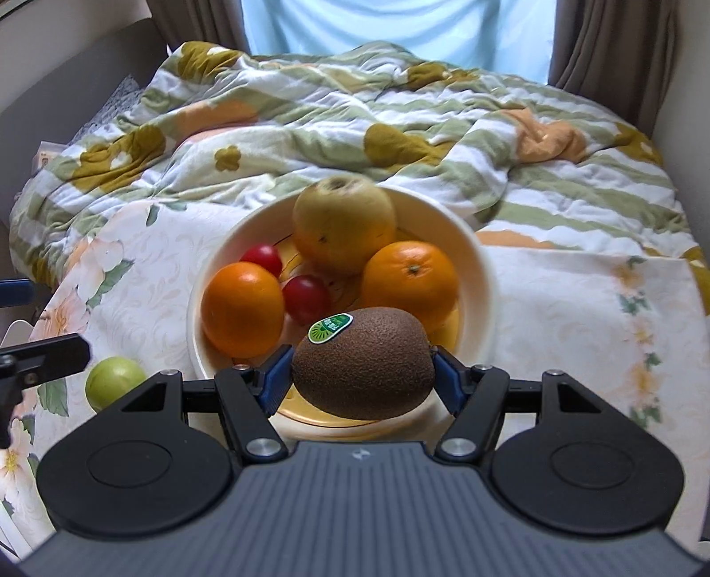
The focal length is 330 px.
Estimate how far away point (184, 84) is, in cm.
80.9
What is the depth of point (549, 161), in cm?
59.7
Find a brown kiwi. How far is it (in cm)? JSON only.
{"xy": [373, 371], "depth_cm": 10.6}
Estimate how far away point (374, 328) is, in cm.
11.4
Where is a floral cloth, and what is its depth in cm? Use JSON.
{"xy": [622, 323], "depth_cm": 19.2}
